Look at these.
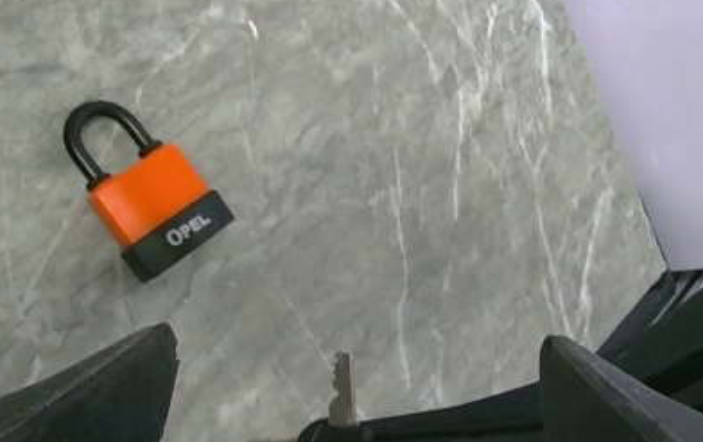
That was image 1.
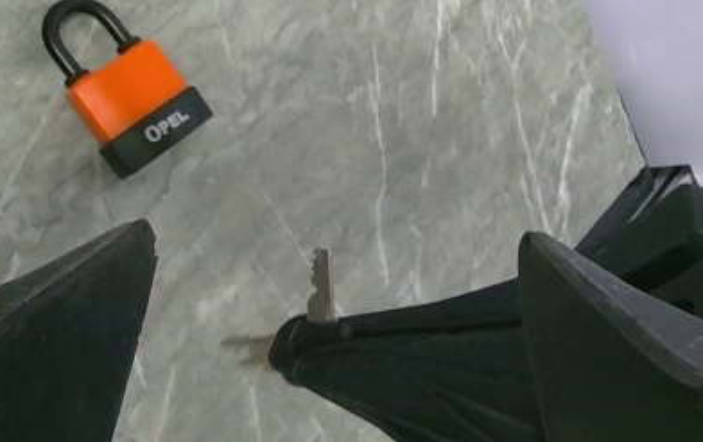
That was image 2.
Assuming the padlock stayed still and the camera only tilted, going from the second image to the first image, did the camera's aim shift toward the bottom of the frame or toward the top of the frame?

Toward the top of the frame

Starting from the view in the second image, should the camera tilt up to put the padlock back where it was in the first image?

Yes

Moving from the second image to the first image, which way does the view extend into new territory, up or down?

Up

